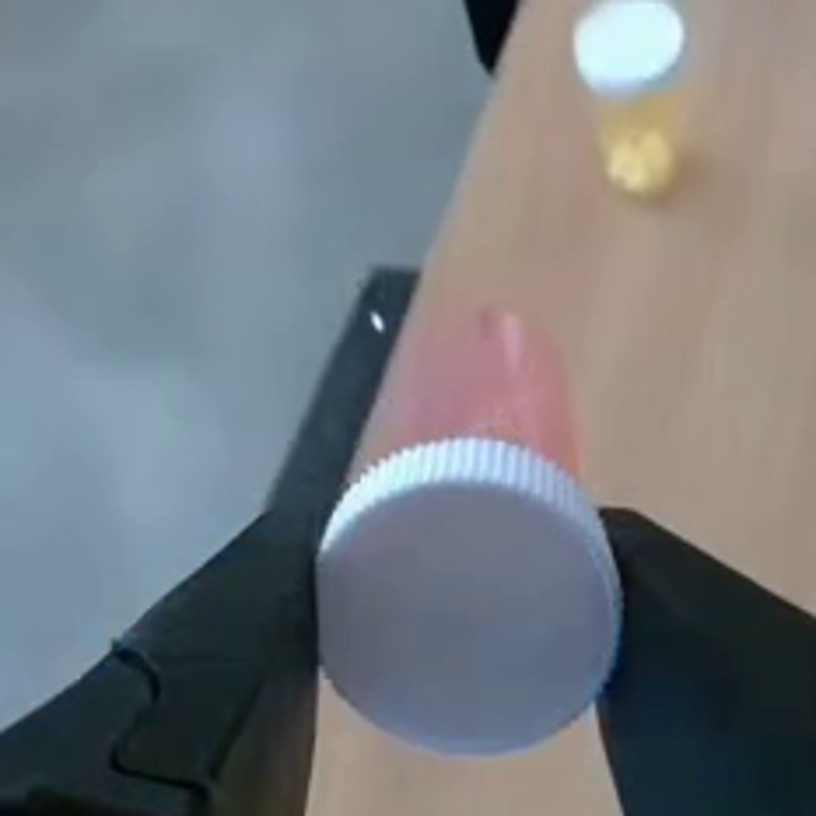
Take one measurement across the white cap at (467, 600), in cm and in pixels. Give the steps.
Actual size ≈ 2.6 cm
Endpoints: (467, 439), (467, 751)
Size in pixels = 751 - 439 = 312 px
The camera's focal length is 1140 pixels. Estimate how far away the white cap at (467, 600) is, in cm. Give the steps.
Depth = focal length * actual size / size in pixels = 1140 * 2.6 / 312 = 9.5 cm
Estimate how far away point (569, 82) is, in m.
0.34
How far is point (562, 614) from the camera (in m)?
0.09
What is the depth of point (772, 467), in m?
0.28
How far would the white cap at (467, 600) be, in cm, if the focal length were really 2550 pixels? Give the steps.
Depth = focal length * actual size / size in pixels = 2550 * 2.6 / 312 = 21.2 cm
